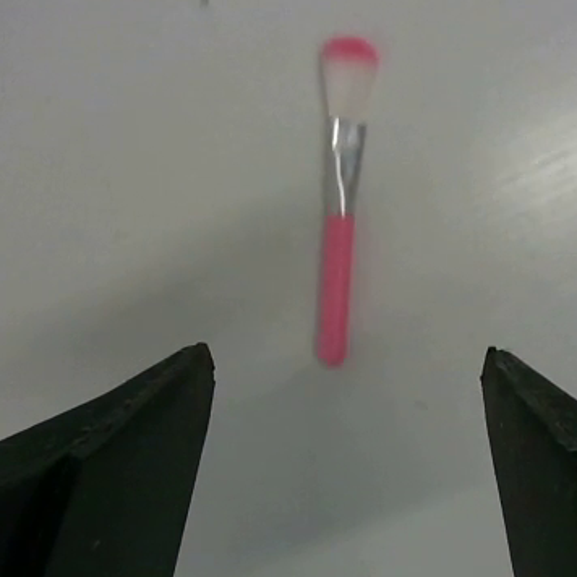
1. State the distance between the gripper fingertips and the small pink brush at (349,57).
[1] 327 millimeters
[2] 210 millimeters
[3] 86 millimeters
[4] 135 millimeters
4
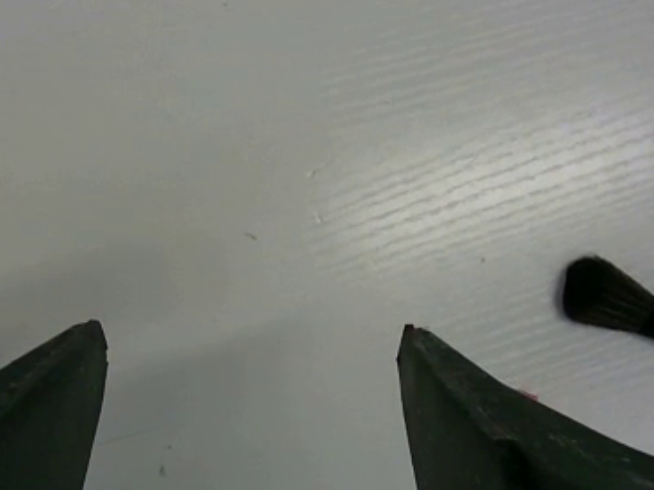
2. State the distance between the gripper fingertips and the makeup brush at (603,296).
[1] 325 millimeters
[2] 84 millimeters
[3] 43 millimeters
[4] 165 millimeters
4
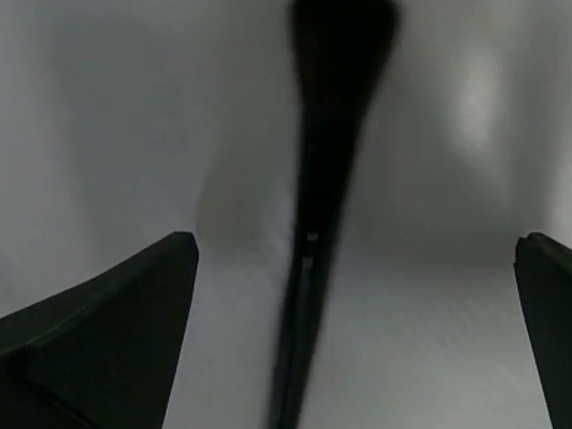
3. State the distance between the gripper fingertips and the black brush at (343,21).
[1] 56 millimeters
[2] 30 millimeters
1
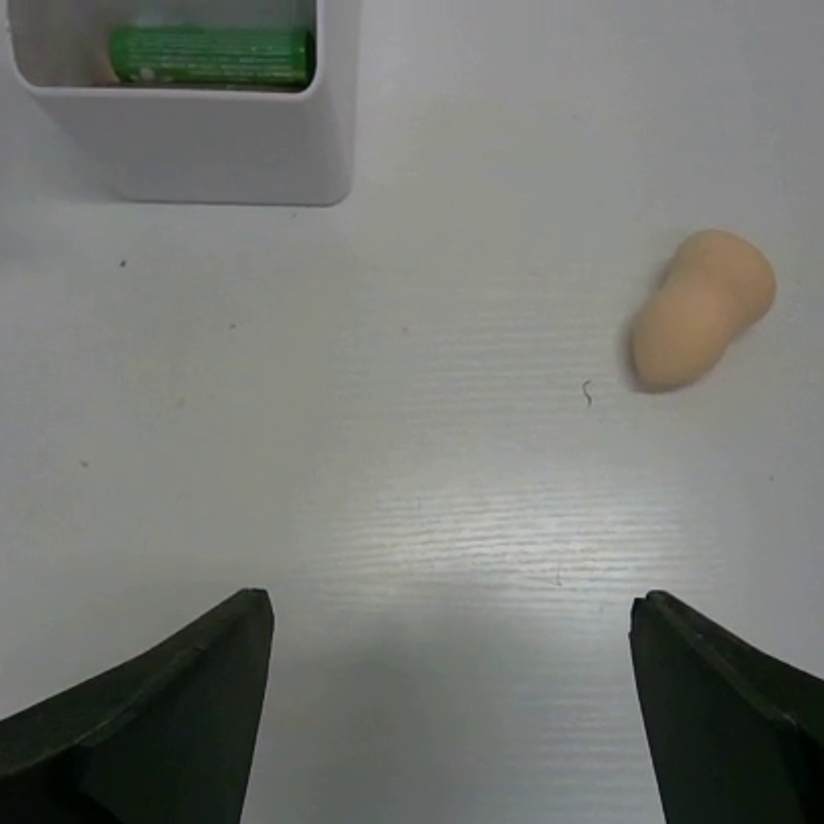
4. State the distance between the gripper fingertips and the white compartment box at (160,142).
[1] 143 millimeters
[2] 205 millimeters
2
